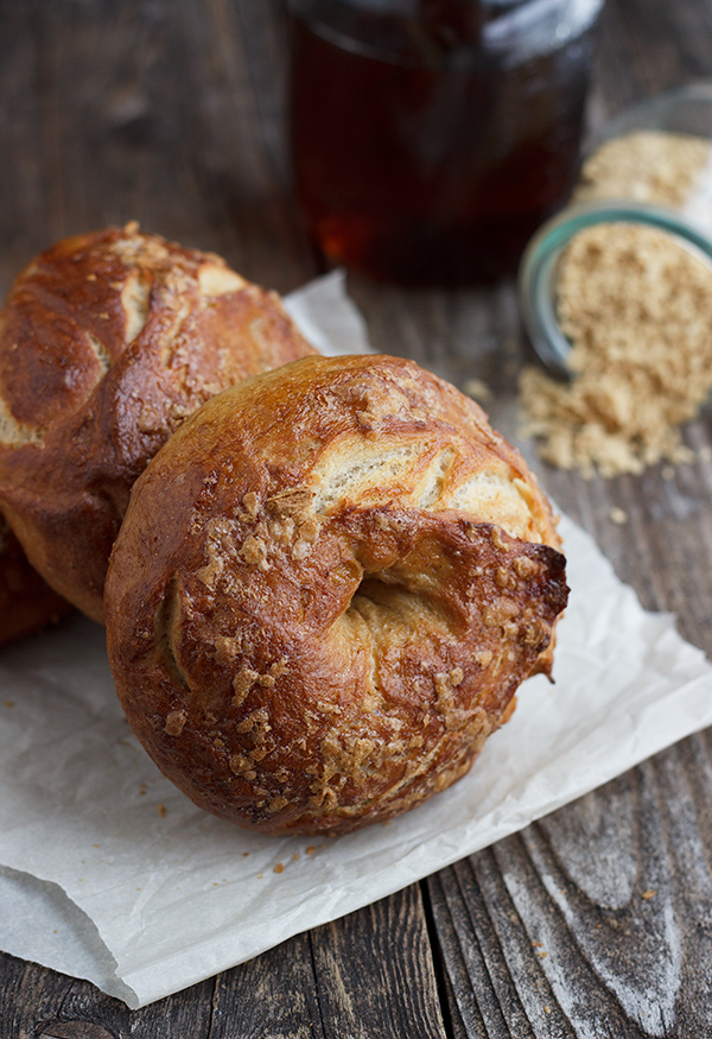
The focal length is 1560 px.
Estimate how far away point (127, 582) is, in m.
0.337
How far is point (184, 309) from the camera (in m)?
0.378
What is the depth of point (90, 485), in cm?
36.1
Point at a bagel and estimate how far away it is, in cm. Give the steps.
Pixel: (330, 595)
Endpoints: (202, 805), (451, 388)
Size in pixels = √((451 - 202)² + (805 - 388)²) = 486 px
Physical size ≈ 10.5 cm
Depth = focal length × physical size / size in pixels = 1560 × 10.5 / 486 = 33.7 cm
